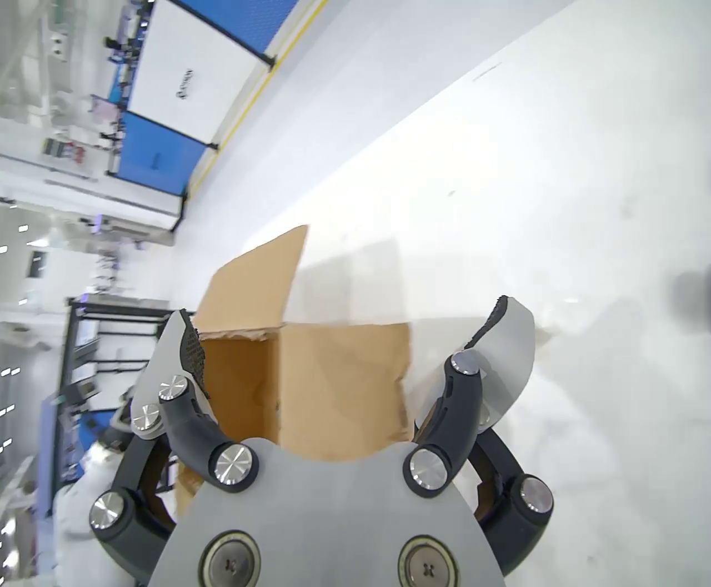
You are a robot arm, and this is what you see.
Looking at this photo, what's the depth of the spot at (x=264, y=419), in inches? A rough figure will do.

18 in.

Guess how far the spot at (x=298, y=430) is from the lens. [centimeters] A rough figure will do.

23 cm.

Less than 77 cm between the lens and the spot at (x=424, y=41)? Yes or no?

No.

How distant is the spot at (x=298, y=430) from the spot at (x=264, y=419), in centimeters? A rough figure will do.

26 cm.

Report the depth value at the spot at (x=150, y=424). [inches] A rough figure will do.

3 in.

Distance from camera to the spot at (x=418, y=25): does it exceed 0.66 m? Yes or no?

Yes.

